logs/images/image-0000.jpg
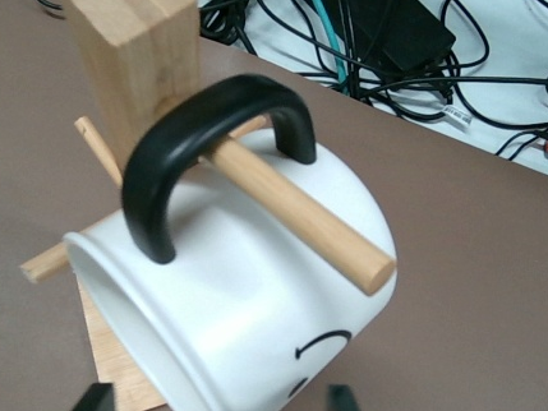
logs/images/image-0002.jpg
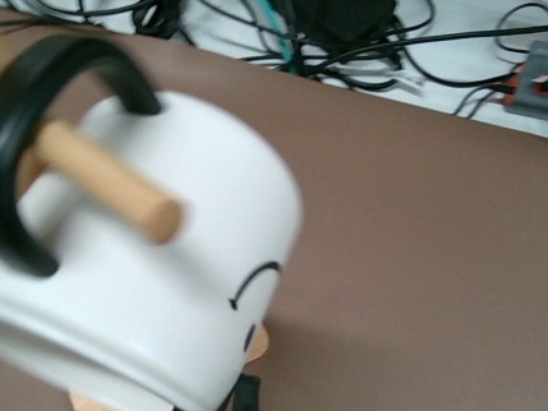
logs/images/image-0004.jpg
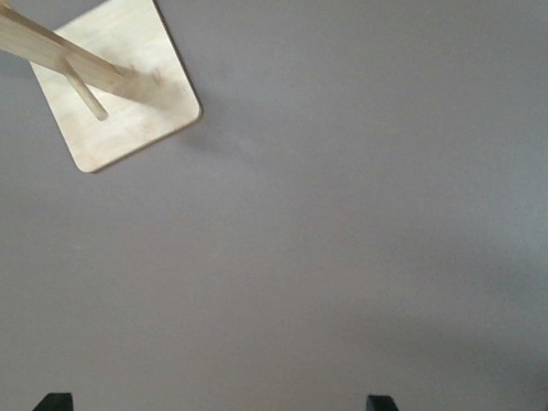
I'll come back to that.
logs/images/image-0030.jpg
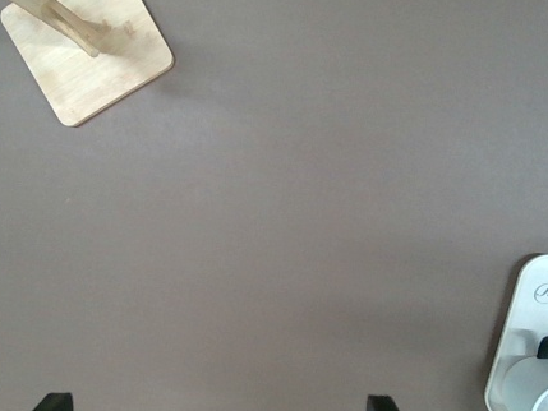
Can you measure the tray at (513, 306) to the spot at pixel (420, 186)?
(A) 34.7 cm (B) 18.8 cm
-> (B)
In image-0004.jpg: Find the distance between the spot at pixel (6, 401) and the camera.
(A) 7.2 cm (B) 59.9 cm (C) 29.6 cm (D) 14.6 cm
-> (B)
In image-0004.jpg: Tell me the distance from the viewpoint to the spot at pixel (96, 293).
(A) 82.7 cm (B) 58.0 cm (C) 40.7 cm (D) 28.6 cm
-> (B)
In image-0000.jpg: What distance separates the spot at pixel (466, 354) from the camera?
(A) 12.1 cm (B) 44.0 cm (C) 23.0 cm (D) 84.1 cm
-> (B)
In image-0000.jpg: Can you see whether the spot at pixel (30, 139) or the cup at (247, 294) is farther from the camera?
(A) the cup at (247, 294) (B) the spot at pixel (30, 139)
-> (B)
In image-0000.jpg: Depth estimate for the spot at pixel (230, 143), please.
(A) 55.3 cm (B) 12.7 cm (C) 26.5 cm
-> (B)
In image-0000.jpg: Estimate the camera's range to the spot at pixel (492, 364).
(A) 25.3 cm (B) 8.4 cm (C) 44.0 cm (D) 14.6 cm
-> (C)
